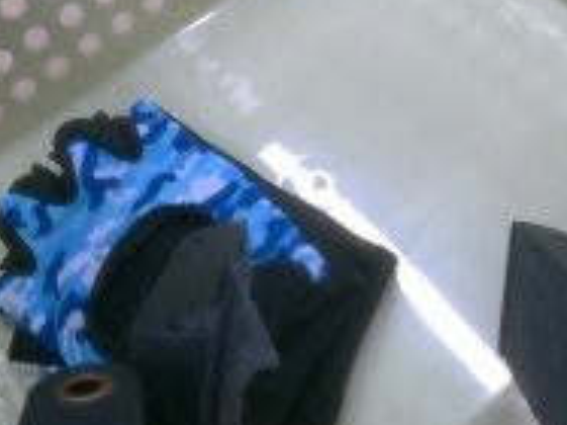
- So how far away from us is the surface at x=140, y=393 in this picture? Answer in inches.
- About 2.7 in
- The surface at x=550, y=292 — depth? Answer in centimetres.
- About 8.5 cm
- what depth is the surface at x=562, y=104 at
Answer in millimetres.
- About 236 mm
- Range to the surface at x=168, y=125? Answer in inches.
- About 9.3 in
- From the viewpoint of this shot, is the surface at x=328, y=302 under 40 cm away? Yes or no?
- Yes
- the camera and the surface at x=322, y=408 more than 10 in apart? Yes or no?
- No
